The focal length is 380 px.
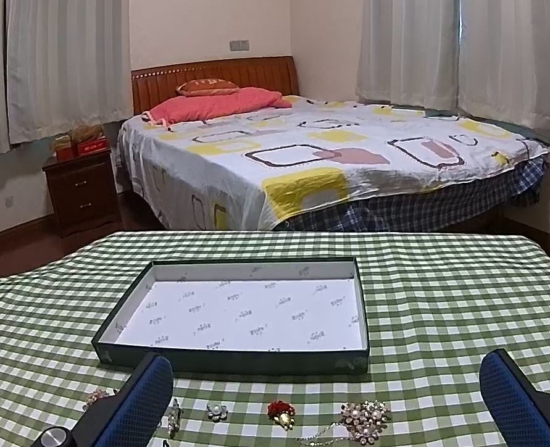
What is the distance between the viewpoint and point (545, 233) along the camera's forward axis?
1.544 m

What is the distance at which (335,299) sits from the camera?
51.6 cm

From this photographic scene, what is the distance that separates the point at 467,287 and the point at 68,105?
8.486 ft

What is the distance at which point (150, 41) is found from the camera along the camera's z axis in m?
2.496

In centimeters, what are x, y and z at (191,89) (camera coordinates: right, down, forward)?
(-58.7, -91.0, 242.7)

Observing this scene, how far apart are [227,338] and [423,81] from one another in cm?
193.2

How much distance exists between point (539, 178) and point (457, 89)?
72.7 centimetres

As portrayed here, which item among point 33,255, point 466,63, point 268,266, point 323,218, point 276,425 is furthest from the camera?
point 33,255

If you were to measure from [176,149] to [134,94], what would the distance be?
4.755 ft

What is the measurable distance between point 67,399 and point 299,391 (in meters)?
0.277

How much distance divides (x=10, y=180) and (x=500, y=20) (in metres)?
3.128

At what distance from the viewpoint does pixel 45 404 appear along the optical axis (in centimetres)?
35.5

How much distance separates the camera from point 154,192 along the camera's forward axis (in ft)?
5.803

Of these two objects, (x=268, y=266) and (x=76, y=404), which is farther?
(x=268, y=266)

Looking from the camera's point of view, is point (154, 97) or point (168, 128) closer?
point (168, 128)

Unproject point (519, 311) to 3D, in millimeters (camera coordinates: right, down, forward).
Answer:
(338, 120, 437)

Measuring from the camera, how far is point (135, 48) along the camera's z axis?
8.052 ft

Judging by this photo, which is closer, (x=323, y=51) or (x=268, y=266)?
(x=268, y=266)

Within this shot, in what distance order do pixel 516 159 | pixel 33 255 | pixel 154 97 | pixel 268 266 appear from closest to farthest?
pixel 268 266
pixel 516 159
pixel 33 255
pixel 154 97

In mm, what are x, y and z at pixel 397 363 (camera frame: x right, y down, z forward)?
(135, 157, 387)

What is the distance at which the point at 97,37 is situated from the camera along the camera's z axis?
2.176 meters

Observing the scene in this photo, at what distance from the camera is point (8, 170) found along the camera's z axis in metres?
2.182

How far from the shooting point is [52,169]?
205.5 centimetres
